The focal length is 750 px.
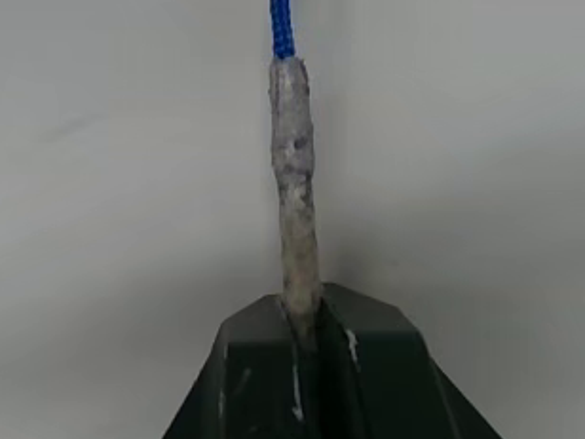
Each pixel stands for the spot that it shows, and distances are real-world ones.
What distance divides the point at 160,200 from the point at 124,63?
0.79 inches

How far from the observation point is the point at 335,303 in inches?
3.58

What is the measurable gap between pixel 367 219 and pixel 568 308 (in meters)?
0.031

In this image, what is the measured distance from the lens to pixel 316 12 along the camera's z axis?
0.107 m

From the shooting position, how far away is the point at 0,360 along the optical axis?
98mm

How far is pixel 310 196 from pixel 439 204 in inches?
0.76

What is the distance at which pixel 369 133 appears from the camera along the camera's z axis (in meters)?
0.105

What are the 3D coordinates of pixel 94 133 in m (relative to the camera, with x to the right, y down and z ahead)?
(-0.028, -0.012, 0.103)

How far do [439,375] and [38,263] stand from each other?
5.7 cm

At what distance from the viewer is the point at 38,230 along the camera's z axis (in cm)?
10.1

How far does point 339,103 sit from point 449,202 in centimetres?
2.0

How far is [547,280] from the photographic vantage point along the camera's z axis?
0.351ft

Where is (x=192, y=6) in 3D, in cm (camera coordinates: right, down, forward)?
(-1.4, -3.0, 10.6)

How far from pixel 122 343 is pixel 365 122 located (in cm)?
4.5

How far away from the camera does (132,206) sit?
10.2cm

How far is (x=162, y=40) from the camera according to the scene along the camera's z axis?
0.344 feet

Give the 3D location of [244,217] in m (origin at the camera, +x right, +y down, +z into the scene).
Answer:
(-0.007, 0.000, 0.102)

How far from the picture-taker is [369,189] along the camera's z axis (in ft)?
0.341
